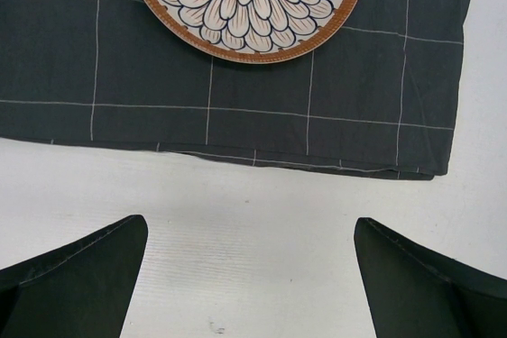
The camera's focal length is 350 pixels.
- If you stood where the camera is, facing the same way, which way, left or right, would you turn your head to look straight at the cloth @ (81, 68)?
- Left
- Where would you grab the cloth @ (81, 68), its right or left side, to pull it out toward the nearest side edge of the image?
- Left
